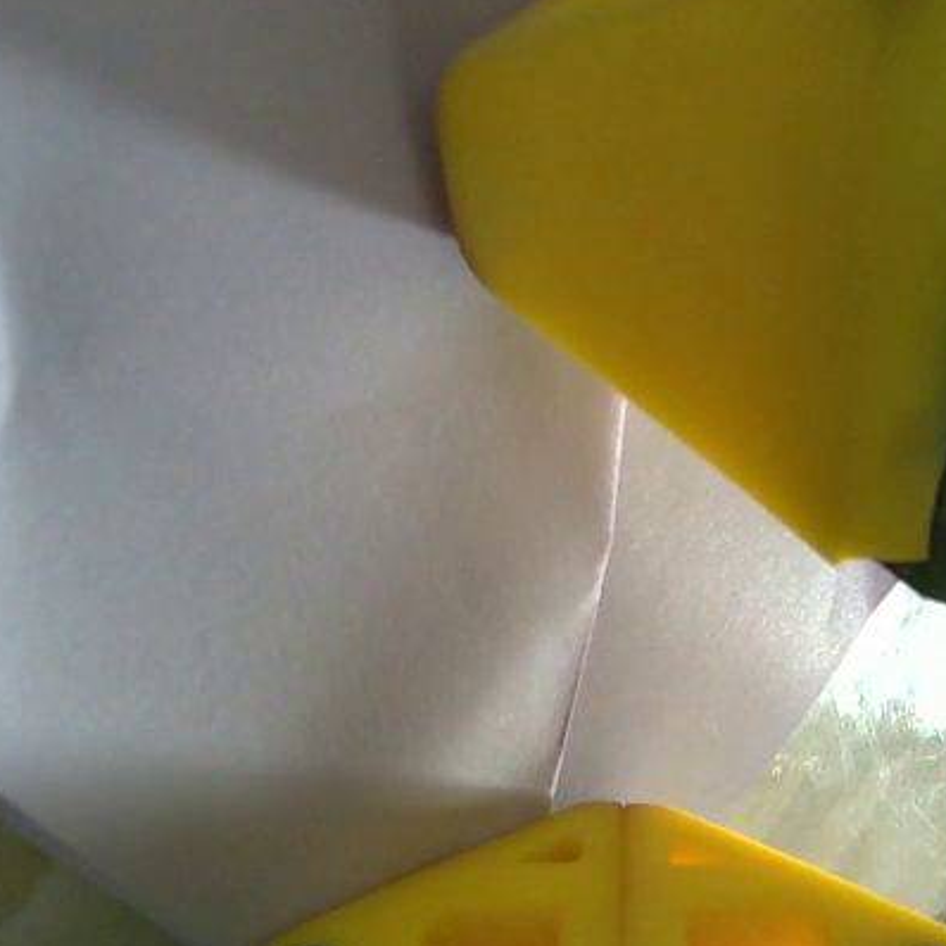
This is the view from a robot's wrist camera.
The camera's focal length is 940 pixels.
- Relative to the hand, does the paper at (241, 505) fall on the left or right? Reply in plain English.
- The side of the gripper that the paper at (241, 505) is on is the left.
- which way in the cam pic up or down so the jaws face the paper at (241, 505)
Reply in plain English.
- In the gripper's camera frame, the direction toward the paper at (241, 505) is up.
